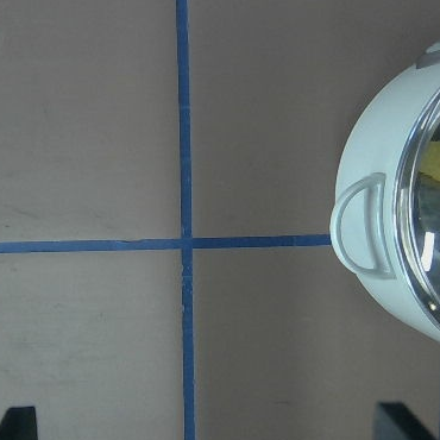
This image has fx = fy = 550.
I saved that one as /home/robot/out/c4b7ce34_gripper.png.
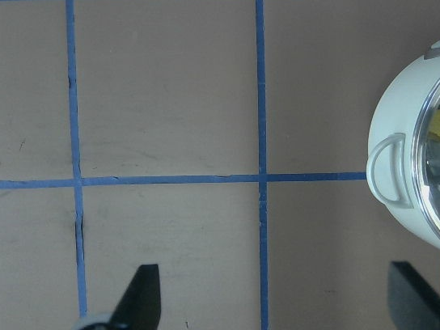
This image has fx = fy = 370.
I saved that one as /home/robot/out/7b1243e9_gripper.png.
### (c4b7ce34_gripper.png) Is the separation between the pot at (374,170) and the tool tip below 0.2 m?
no

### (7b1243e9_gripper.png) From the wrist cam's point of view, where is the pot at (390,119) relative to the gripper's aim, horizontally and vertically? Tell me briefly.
0.146 m to the right and 0.051 m up to line up with the pot at (390,119).

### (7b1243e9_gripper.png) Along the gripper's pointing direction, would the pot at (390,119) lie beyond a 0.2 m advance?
yes

